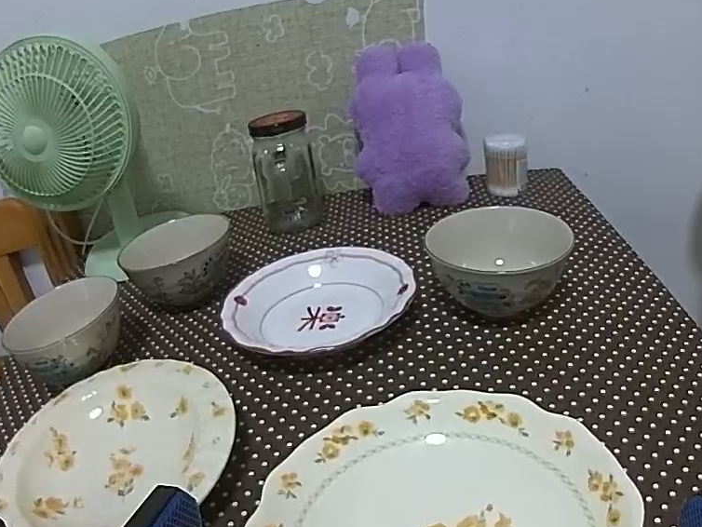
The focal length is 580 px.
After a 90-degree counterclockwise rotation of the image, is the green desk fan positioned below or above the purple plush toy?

Below.

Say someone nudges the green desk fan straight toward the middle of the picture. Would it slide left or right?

Right.

